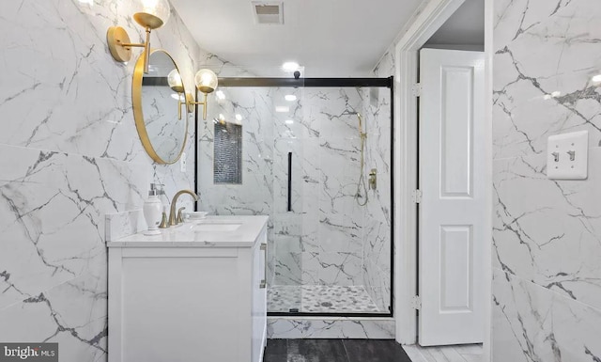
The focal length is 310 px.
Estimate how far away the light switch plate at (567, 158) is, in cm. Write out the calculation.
Opposite edges: (568, 132), (568, 180)
Real size ≈ 13.6 cm
Apparent size = 180 - 132 = 48 px
Depth = focal length · real size / apparent size = 310 · 13.6 / 48 = 87.8 cm
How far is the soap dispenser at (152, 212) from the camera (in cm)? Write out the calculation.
Opposite edges: (152, 183), (152, 234)
Real size ≈ 25.2 cm
Apparent size = 234 - 183 = 51 px
Depth = focal length · real size / apparent size = 310 · 25.2 / 51 = 153.2 cm
